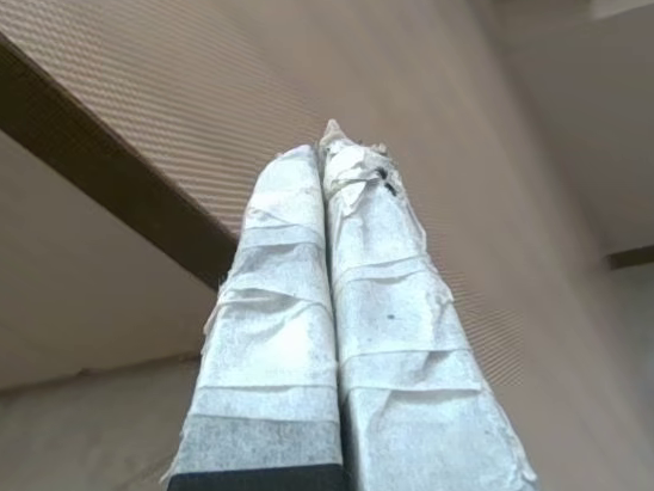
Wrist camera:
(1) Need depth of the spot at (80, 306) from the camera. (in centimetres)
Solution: 107.8
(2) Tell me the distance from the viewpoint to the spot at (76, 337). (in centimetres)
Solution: 117.1
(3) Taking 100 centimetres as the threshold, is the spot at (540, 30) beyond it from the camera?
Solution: no
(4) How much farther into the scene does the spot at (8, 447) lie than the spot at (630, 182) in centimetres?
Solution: 55.8
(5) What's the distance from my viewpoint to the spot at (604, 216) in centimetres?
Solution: 85.9
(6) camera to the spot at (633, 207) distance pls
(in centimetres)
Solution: 84.4
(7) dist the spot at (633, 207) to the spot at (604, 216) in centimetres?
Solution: 3.0
